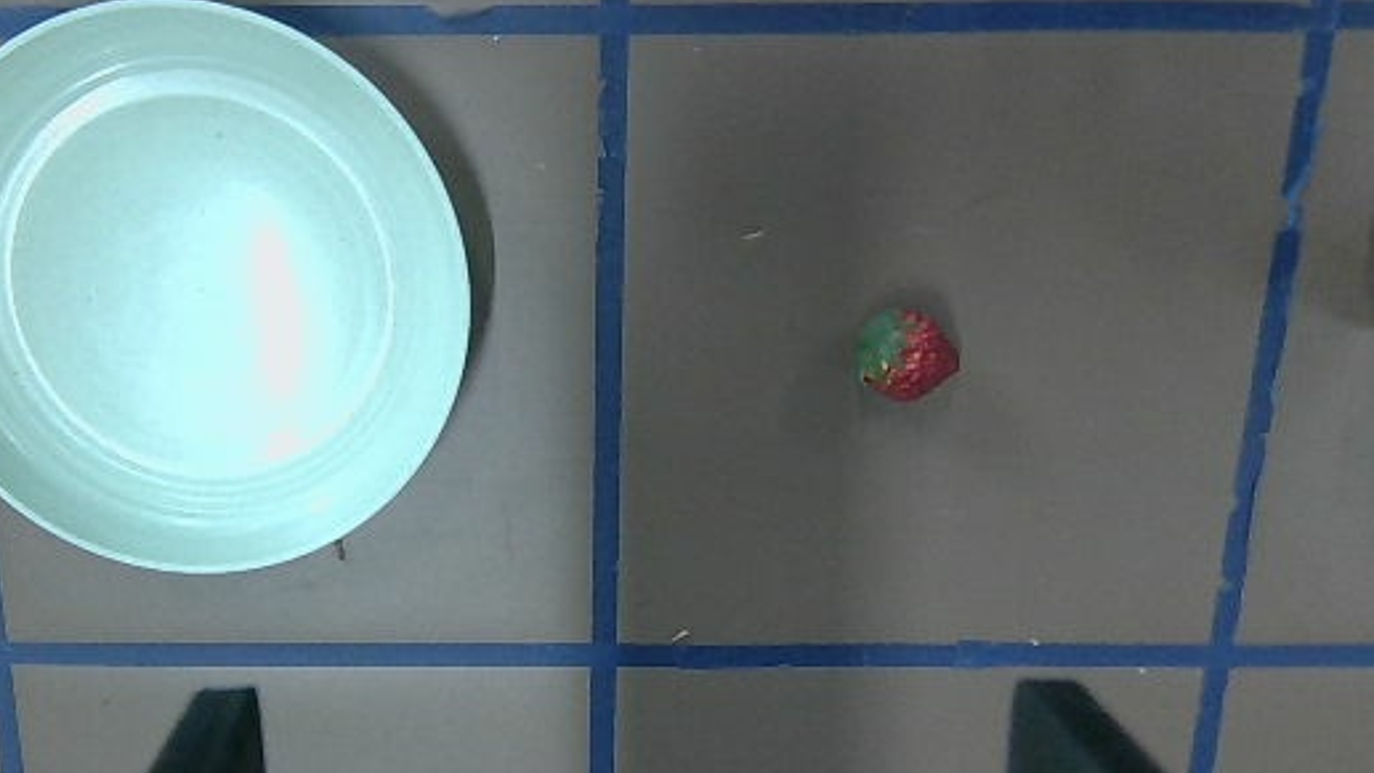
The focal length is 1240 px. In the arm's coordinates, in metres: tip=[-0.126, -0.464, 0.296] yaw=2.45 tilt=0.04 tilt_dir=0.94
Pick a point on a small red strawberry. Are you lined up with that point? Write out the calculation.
Small red strawberry: pixel (910, 357)
Spot straight below the gripper: (593, 311)
Error right in the picture ≈ 0.107 m
Error up in the picture ≈ -0.013 m
Picture right, in the arm's axes = (cos(yaw), sin(yaw)) = (cos(2.45), sin(2.45)) = (-0.770, 0.638)
Picture up, in the arm's axes = (-sin(yaw), cos(yaw)) = (-0.638, -0.770)
Move = error right × picture right + error up × picture up = 0.107 × (-0.770, 0.638) + (-0.013) × (-0.638, -0.770) = (-0.074, 0.078) m
Goal = tip + move = (-0.126, -0.464) + (-0.074, 0.078) = (-0.200, -0.386) m
Length of the move = √((-0.074)² + 0.078²) = 0.108 m
Lined up (within 0.02 m)? 0.108 ≥ 0.02, so no
